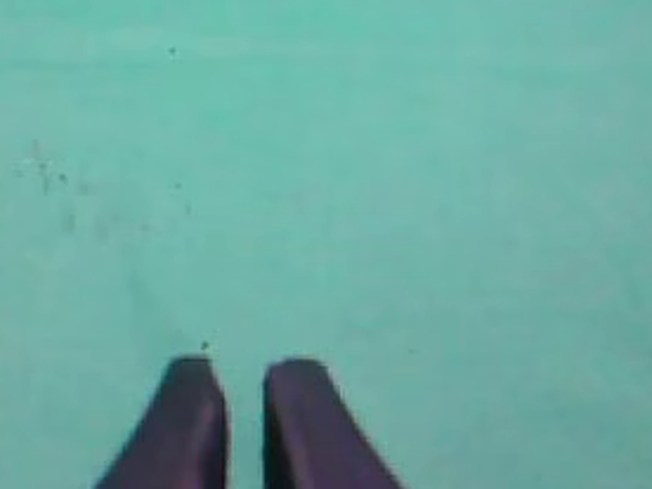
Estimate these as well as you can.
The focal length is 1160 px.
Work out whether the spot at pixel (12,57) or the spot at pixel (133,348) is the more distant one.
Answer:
spot at pixel (12,57)
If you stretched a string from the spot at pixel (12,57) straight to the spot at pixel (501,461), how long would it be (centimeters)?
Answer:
21.4
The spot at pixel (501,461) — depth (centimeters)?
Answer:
27.6
